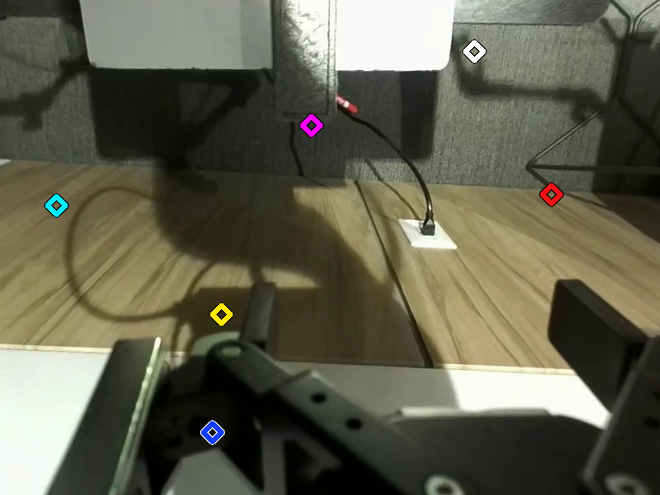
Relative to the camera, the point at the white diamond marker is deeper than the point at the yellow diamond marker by 62.0 centimeters.
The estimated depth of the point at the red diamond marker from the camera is 136.7 centimeters.
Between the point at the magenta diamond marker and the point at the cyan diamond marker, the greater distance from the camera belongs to the point at the magenta diamond marker.
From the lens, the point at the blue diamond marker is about 11.6 centimeters away.
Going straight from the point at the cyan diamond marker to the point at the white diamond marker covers 102.1 centimeters.
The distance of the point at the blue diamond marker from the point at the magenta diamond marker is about 123.1 centimeters.
